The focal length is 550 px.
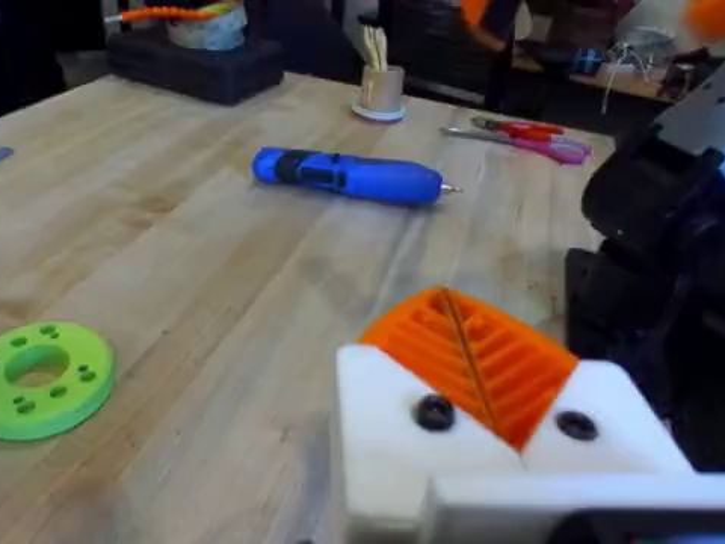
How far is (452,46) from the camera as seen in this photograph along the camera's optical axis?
167.0 centimetres

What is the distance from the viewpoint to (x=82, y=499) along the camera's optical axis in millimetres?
286

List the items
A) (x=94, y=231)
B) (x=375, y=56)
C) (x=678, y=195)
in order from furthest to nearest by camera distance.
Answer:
(x=375, y=56)
(x=94, y=231)
(x=678, y=195)

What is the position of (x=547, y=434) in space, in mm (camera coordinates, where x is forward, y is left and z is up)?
(112, -36, -32)

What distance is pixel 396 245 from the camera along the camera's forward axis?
21.38 inches

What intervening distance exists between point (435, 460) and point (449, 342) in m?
0.043

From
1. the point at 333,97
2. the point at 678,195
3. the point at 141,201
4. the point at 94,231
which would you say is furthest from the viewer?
the point at 333,97

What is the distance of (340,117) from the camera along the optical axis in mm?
817

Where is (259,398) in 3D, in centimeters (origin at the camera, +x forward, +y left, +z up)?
(36.2, 6.9, -8.4)

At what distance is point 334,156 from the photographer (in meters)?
0.600

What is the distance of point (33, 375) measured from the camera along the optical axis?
13.39 inches

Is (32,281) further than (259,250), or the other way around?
(259,250)

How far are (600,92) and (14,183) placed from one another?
5.853ft

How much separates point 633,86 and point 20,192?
1.770 meters

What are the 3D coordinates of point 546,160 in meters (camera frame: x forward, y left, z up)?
(0.774, -0.247, 0.150)

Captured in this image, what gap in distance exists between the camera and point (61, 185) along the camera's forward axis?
0.553 metres

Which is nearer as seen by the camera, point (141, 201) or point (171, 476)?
point (171, 476)

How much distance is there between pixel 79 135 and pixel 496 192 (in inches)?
20.19

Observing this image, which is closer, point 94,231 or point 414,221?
point 94,231

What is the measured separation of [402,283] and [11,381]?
0.310 meters

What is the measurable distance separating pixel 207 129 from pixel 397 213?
0.302 metres

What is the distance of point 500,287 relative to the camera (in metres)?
0.509

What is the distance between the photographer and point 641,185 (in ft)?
1.255
